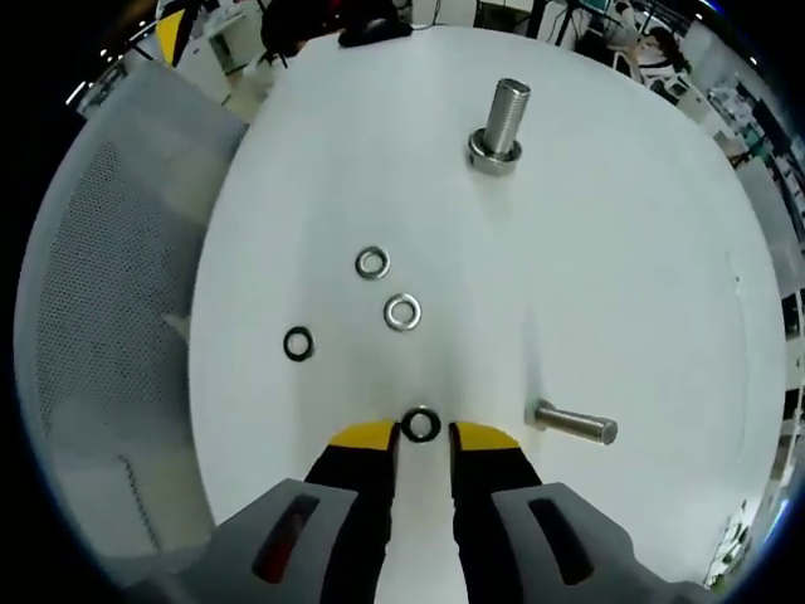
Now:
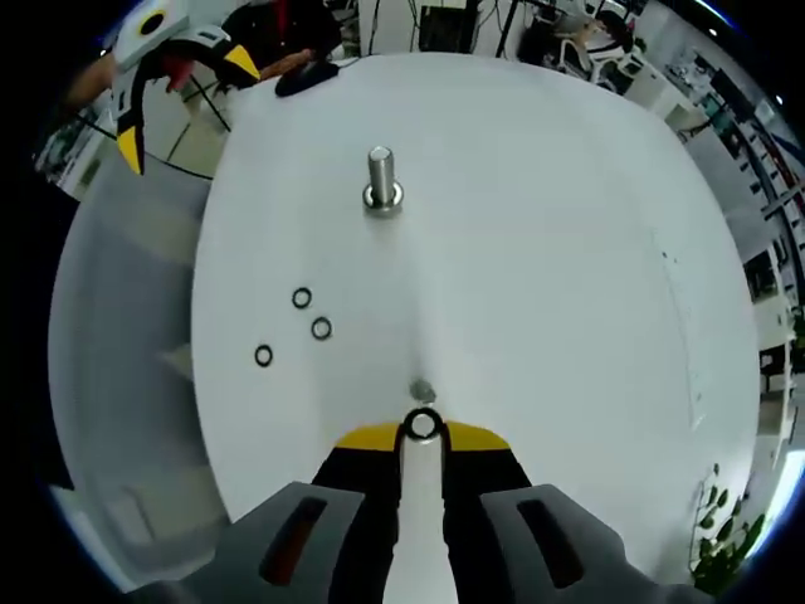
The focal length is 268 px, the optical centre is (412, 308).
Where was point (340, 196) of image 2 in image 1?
[430, 143]
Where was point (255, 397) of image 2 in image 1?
[279, 406]
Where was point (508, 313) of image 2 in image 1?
[633, 320]
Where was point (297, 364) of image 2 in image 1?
[354, 364]
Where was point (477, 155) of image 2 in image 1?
[581, 134]
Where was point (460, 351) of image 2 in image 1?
[587, 364]
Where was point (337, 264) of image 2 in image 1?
[429, 224]
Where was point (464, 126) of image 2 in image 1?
[562, 104]
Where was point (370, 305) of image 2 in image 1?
[477, 286]
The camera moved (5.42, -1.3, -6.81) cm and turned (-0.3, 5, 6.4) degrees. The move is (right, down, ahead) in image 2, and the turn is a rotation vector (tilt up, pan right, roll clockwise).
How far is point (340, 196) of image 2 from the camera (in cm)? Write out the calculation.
Same point in image 1: (430, 143)
Lens distortion: too large to triangulate
Estimated depth ≈ 23.5 cm
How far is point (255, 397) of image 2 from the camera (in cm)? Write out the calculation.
Same point in image 1: (279, 406)
Lens distortion: too large to triangulate
Estimated depth ≈ 18.8 cm
